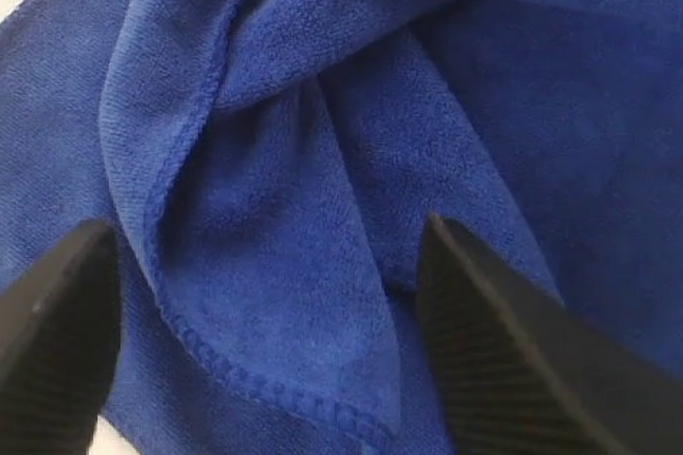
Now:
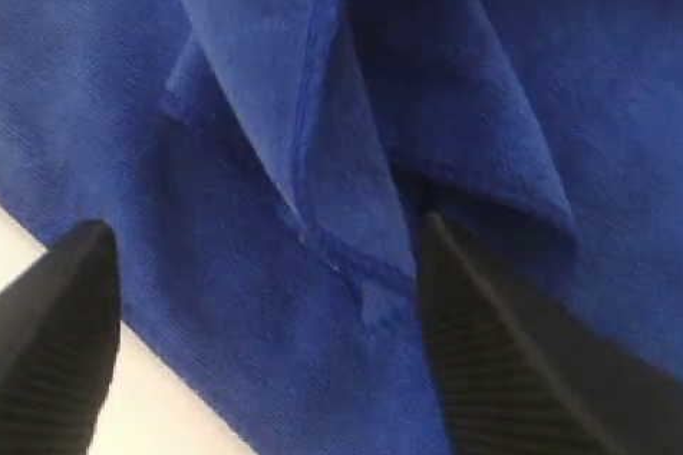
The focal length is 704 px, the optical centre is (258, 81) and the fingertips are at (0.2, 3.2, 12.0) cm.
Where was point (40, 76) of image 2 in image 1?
[51, 211]
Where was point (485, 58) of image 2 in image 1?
[471, 164]
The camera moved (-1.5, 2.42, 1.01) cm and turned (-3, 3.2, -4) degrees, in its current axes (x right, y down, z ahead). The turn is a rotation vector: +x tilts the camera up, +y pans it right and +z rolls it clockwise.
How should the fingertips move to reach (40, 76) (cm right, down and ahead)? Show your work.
Match in image 1: (51, 211)
Lens distortion: small
Without the rotation = (51, 211) rotated by (3, -3.2, 4) degrees = (2, 159)
Shift in y = 159 - 76 = 83 px
Pixels from centre = 159 - 81 = 78 px
Depth = (focal length * move down - pixels from centre * move ahead) / shift = (704 * 2.42 - 78 * 1.01) / 83 = (1703.68 - 78.78) / 83 = 1624.9 / 83 = 19.6 cm
Right of the camera = (x - centre x) * depth / focal length = (40 - 258) * 19.6 / 704 = -6.1 cm
Down from the camera = (y - centre y) * depth / focal length = (76 - 81) * 19.6 / 704 = -0.1 cm
Offset = (right, down, depth) - fingertips = (-6.1, -0.1, 19.6) - (0.2, 3.2, 12.0) = (-6.3, -3.3, 7.6) cm
Would the fingertips close on that exact spot? no
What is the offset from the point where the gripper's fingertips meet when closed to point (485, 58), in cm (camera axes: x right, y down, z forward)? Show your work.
Match in image 1: (471, 164)
Lens distortion: small
Without the rotation = (471, 164) rotated by (3, -3.2, 4) degrees = (423, 139)
Shift in y = 139 - 58 = 81 px
Pixels from centre = 139 - 81 = 58 px
Depth = (focal length * move down - pixels from centre * move ahead) / shift = (704 * 2.42 - 58 * 1.01) / 81 = (1703.68 - 58.58) / 81 = 1645.1 / 81 = 20.3 cm
Right of the camera = (x - centre x) * depth / focal length = (485 - 258) * 20.3 / 704 = 6.5 cm
Down from the camera = (y - centre y) * depth / focal length = (58 - 81) * 20.3 / 704 = -0.7 cm
Offset = (right, down, depth) - fingertips = (6.5, -0.7, 20.3) - (0.2, 3.2, 12.0) = (6.3, -3.9, 8.3) cm
Would the fingertips close on that exact spot? no
